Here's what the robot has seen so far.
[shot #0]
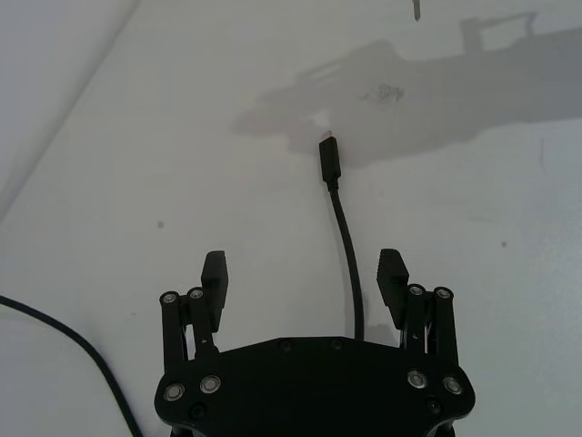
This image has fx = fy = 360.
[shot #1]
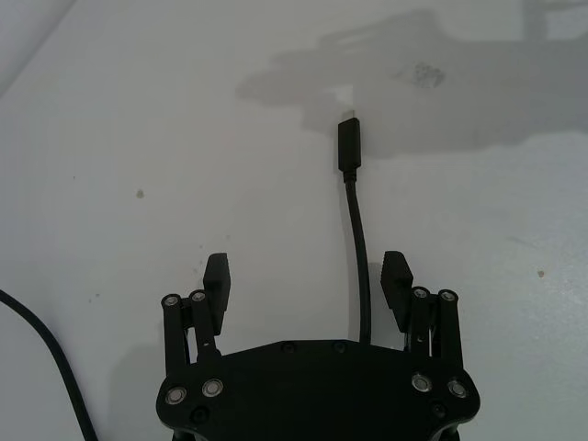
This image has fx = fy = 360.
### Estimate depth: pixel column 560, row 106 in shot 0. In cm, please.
20.4 cm

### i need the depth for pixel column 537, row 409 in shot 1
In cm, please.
14.6 cm

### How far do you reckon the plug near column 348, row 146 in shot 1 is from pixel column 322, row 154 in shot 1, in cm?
1.8 cm

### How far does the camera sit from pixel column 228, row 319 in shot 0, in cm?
21.8 cm

